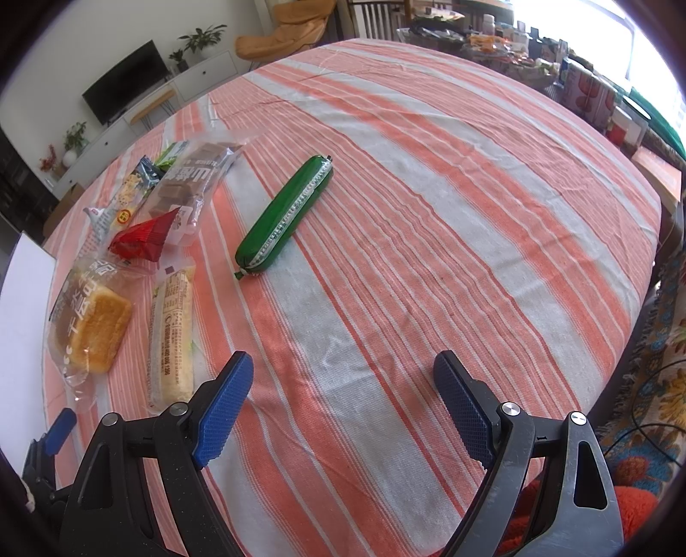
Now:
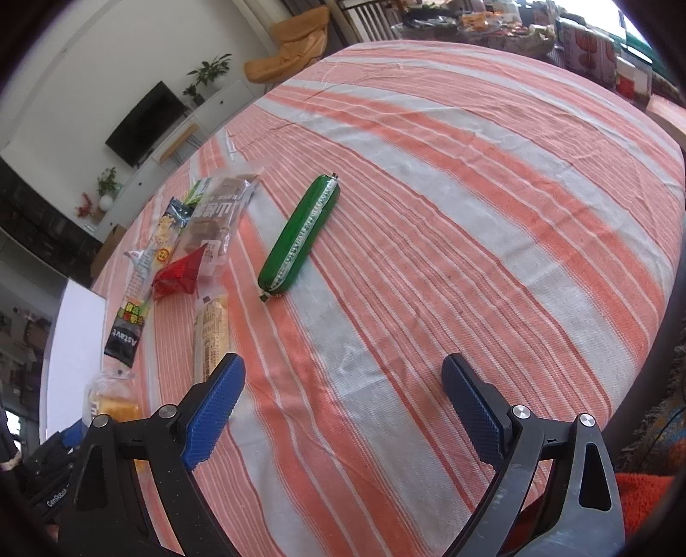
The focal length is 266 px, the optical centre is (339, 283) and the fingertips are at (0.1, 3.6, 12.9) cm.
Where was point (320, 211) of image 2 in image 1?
[312, 191]
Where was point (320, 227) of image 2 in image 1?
[307, 208]
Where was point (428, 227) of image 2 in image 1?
[423, 227]
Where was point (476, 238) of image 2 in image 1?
[469, 245]
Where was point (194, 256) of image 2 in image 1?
[162, 221]
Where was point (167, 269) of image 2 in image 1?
[129, 231]
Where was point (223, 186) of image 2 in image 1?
[202, 151]
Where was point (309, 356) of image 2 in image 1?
[287, 344]
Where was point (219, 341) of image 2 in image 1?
[182, 318]
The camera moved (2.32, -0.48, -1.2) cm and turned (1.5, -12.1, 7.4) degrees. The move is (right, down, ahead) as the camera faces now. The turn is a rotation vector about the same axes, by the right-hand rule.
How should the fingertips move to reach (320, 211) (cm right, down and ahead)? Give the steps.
Same point in image 1: (312, 191)
Lens distortion: small
Corrected for the turn = (312, 191) rotated by (-1.5, 12.1, -7.4) degrees = (357, 200)
Parallax in x = 357 - 320 = 37 px
Pixels from centre = 357 - 339 = 18 px
Depth = (focal length * move right - pixels from centre * move ahead) / parallax = (266 * 2.32 - 18 * (-1.2)) / 37 = (617.12 - (-21.6)) / 37 = 638.72 / 37 = 17.3 cm
Right of the camera = (x - centre x) * depth / focal length = (320 - 339) * 17.3 / 266 = -1.2 cm
Down from the camera = (y - centre y) * depth / focal length = (211 - 283) * 17.3 / 266 = -4.7 cm
Offset = (right, down, depth) - fingertips = (-1.2, -4.7, 17.3) - (0.1, 3.6, 12.9) = (-1.3, -8.3, 4.4) cm
Would the fingertips close on that exact spot? no
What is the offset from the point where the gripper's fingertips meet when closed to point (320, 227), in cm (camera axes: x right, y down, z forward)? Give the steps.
Same point in image 1: (307, 208)
Lens distortion: small
Corrected for the turn = (307, 208) rotated by (-1.5, 12.1, -7.4) degrees = (354, 217)
Parallax in x = 354 - 320 = 34 px
Pixels from centre = 354 - 339 = 15 px
Depth = (focal length * move right - pixels from centre * move ahead) / parallax = (266 * 2.32 - 15 * (-1.2)) / 34 = (617.12 - (-18)) / 34 = 635.12 / 34 = 18.7 cm
Right of the camera = (x - centre x) * depth / focal length = (320 - 339) * 18.7 / 266 = -1.3 cm
Down from the camera = (y - centre y) * depth / focal length = (227 - 283) * 18.7 / 266 = -3.9 cm
Offset = (right, down, depth) - fingertips = (-1.3, -3.9, 18.7) - (0.1, 3.6, 12.9) = (-1.4, -7.5, 5.8) cm
Would the fingertips close on that exact spot? no
